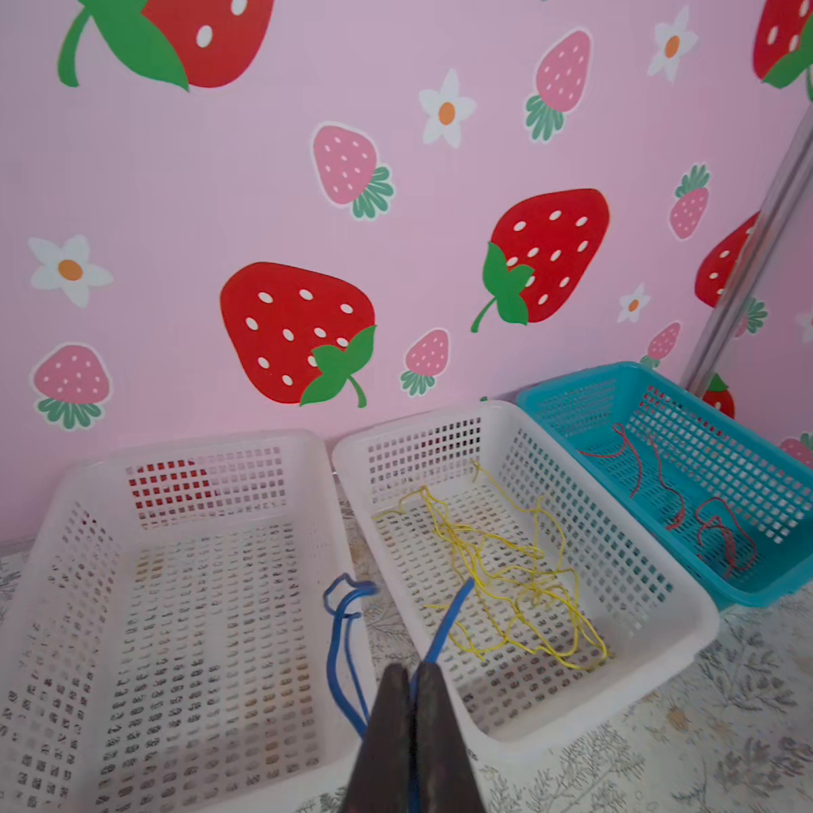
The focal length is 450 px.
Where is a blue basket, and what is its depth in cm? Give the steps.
Location: (797, 515)
Edges: (602, 366), (812, 577)
Size in the image = √((812 − 602)² + (577 − 366)²) = 298 px
True size ≈ 36.1 cm
Distance from the camera = focal length × true size ÷ size in the image = 450 × 36.1 ÷ 298 = 54.5 cm
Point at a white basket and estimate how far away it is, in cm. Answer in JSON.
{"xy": [526, 704], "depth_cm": 42.9}
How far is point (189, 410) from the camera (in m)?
0.541
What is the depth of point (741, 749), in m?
0.418
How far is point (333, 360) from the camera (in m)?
0.576
